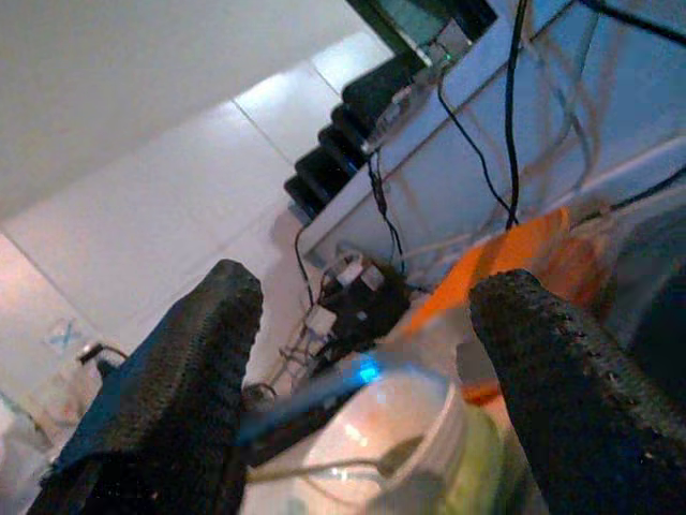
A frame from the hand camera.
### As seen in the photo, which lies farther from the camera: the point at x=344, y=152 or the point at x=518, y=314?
The point at x=344, y=152

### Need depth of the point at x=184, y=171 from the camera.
35.5 in

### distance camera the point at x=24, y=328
28.2 in

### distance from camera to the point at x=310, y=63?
44.2 in

